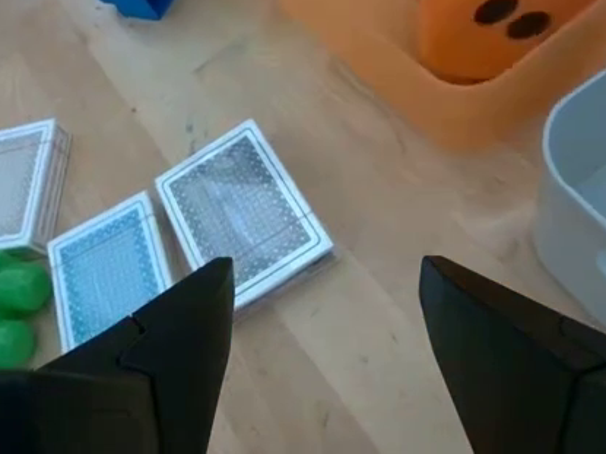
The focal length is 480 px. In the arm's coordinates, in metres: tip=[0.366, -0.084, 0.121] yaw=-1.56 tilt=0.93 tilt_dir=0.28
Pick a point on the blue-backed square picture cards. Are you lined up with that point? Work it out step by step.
Blue-backed square picture cards: pixel (111, 267)
Going straight down, the gripper lands at: (393, 364)
Offset right in the picture ≈ -0.137 m
Offset up in the picture ≈ 0.051 m
Picture right, in the arm's axes = (cos(yaw), sin(yaw)) = (cos(-1.56), sin(-1.56)) = (0.011, -1.000)
Picture up, in the arm's axes = (-sin(yaw), cos(yaw)) = (1.000, 0.011)
Move = offset right × picture right + offset up × picture up = -0.137 × (0.011, -1.000) + 0.051 × (1.000, 0.011) = (0.049, 0.138) m
New position = tip + move = (0.366, -0.084) + (0.049, 0.138) = (0.415, 0.054) m
Length of the move = √(0.049² + 0.138²) = 0.146 m
Lined up (within 0.02 m)? 0.146 ≥ 0.02, so no
